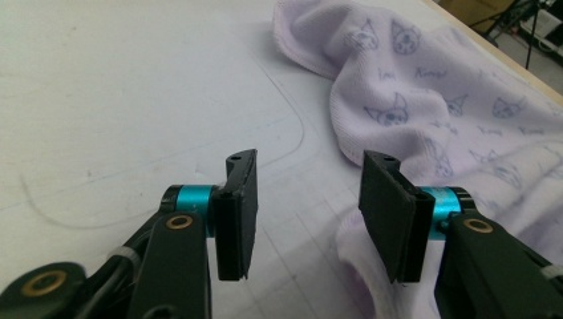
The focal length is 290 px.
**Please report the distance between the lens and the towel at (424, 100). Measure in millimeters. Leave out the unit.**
190

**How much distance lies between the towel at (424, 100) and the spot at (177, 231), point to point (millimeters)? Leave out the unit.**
180

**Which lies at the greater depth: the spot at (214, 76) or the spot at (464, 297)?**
spot at (214, 76)

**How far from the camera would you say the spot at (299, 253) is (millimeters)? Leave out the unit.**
136

